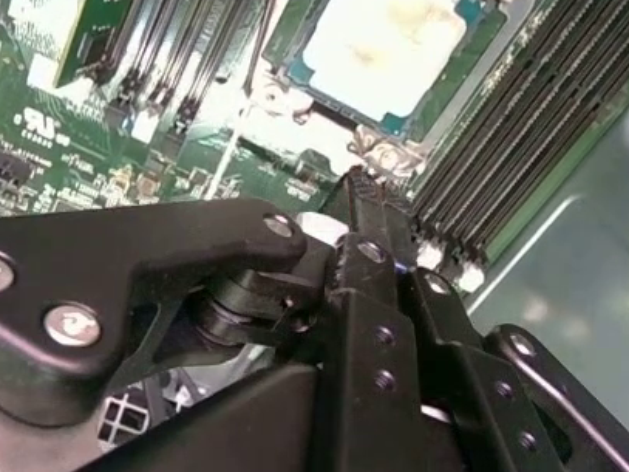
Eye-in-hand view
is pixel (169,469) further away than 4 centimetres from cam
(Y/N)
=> Y
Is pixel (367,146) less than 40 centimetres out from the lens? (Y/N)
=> Y
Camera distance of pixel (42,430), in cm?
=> 6.8 centimetres
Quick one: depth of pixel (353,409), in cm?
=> 7.3 centimetres
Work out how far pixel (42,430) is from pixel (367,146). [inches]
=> 6.8 inches
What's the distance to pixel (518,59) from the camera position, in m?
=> 0.209 metres
